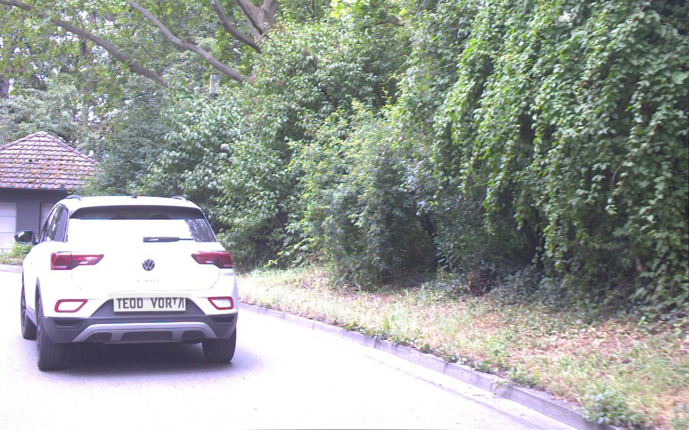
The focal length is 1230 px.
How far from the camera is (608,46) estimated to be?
33.6 ft

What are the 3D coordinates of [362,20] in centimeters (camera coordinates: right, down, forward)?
(31, -283, 1834)

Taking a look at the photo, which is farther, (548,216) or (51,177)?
(51,177)

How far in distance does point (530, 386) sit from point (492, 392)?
0.55 meters

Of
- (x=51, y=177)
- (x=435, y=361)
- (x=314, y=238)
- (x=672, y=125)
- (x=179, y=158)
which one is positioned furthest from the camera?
(x=51, y=177)

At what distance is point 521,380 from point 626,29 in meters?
3.29

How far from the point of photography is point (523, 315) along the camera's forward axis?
12.6m

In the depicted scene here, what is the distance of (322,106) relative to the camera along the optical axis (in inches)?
766

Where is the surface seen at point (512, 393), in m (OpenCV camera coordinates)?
(1.27, 1.36, 9.21)

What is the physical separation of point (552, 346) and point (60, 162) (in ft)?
102

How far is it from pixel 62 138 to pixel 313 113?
2326 cm

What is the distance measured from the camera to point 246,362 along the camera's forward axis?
10829mm

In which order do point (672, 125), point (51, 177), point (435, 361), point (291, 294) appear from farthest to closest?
point (51, 177)
point (291, 294)
point (435, 361)
point (672, 125)

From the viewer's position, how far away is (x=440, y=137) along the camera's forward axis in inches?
535

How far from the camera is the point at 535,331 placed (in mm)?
11551

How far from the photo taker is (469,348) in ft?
35.0

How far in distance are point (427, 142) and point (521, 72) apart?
2822 millimetres

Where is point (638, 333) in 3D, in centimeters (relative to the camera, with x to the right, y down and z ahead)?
(249, 103, 1035)

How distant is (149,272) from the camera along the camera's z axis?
10.1m

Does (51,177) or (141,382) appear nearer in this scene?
(141,382)

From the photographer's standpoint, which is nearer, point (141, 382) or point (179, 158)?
point (141, 382)

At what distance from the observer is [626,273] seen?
37.2 feet

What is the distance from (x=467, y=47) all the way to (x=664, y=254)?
3841 millimetres
